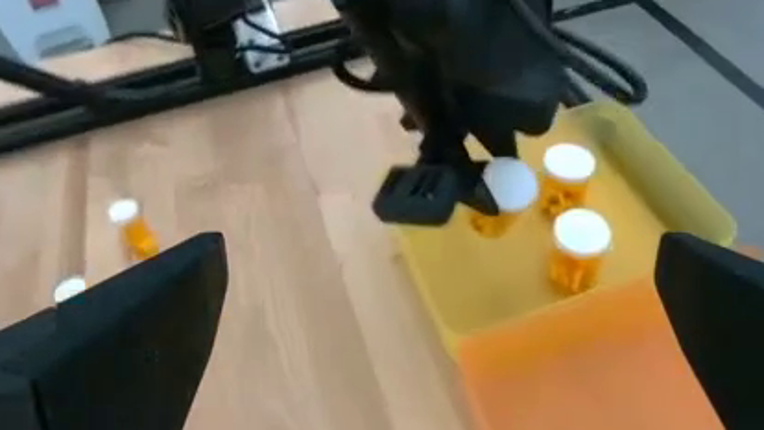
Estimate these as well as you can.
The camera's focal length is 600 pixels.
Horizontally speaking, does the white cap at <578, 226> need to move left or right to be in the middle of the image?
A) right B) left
B) left
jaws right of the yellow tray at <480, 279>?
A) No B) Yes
A) No
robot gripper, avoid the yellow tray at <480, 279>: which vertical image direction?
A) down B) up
B) up
